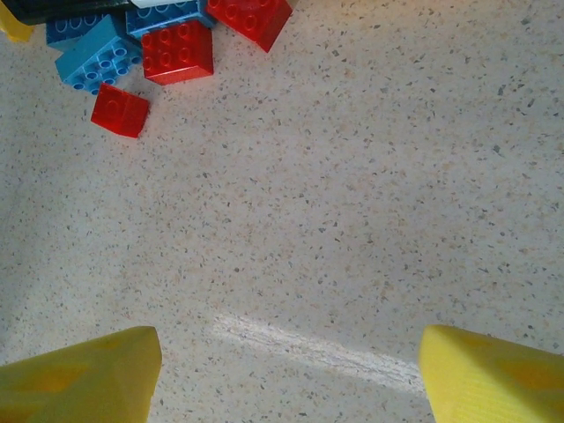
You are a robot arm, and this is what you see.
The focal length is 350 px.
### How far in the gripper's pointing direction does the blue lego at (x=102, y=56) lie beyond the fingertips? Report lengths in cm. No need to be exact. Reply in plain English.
The remaining forward travel before the fingers are even with the blue lego at (x=102, y=56) is 21 centimetres.

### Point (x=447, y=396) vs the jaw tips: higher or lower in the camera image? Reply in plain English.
Point (x=447, y=396) is lower in the camera image.

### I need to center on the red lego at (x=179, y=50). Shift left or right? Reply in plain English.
The lateral correction needed for the red lego at (x=179, y=50) is to the left.

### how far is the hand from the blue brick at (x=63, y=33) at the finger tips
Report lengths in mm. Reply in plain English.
The straight-line distance between the gripper tips and the blue brick at (x=63, y=33) is 313 millimetres.

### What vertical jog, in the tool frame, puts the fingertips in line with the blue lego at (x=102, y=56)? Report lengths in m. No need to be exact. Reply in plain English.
The up/down move of the end effector in its own frame that lines it up with the blue lego at (x=102, y=56) is 0.07 metres up.

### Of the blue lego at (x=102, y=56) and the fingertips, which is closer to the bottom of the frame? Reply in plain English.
The fingertips are closer to the bottom edge than the blue lego at (x=102, y=56).

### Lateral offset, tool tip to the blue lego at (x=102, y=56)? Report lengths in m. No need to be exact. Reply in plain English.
The TCP must translate sideways to align with the blue lego at (x=102, y=56), by 0.14 metres left.

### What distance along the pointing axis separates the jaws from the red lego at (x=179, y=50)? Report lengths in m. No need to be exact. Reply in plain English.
The remaining forward travel before the fingers are even with the red lego at (x=179, y=50) is 0.19 metres.

